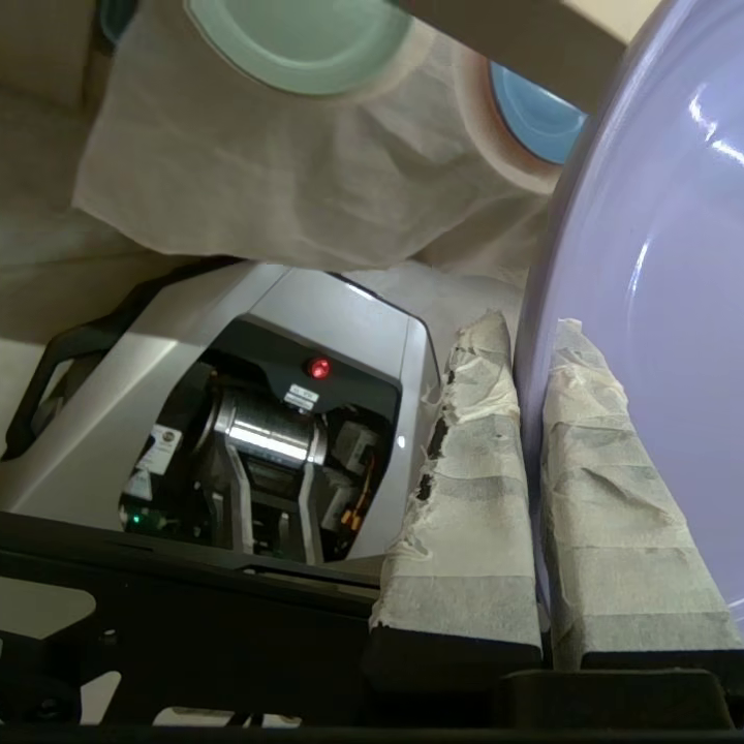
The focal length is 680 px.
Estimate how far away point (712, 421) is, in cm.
17.9
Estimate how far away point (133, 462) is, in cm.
80.8
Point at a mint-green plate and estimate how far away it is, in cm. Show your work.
Pixel: (315, 48)
Edge pixels: (216, 48), (399, 48)
Size in pixels = 399 - 216 = 183 px
Real size ≈ 15.3 cm
Depth = focal length · real size / size in pixels = 680 · 15.3 / 183 = 56.9 cm
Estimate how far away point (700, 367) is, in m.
0.174
